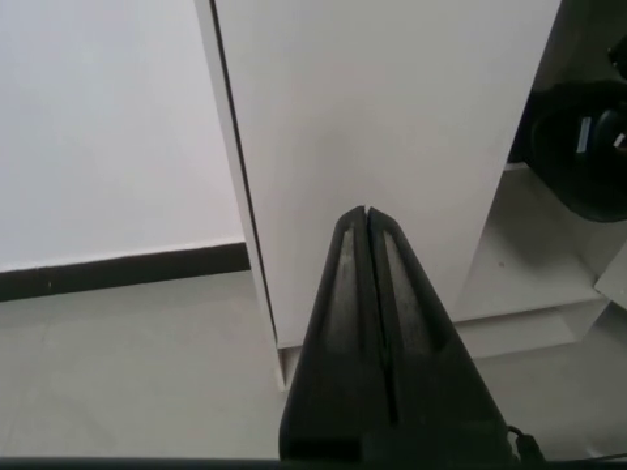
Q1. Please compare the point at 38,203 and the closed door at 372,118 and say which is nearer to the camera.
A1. The closed door at 372,118.

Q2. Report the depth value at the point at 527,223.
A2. 55.5 cm.

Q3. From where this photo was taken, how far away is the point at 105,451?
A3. 50.2 cm.

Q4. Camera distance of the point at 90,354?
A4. 57.4 cm.

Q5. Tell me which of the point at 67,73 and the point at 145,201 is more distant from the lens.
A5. The point at 145,201.

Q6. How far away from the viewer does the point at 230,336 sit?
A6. 58.5 cm.

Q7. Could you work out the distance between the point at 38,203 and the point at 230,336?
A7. 29.2 cm.

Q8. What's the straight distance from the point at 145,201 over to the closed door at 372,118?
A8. 37.5 cm.

